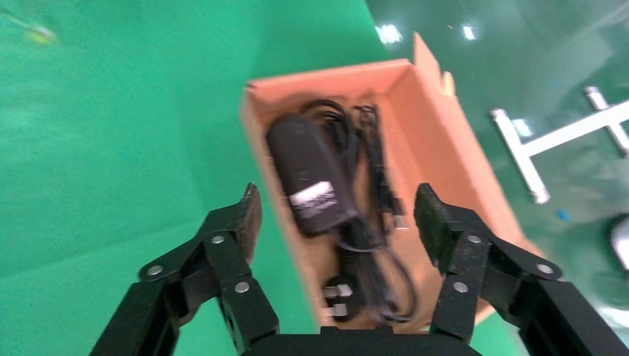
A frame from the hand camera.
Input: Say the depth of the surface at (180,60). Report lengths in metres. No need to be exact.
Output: 0.30 metres
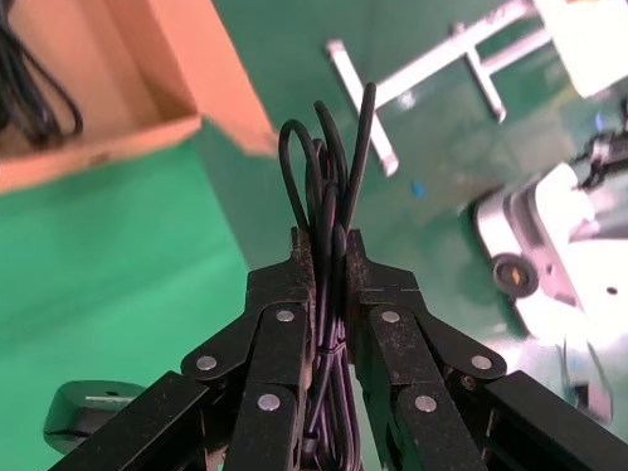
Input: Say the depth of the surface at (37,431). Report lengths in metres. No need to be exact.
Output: 0.36 metres
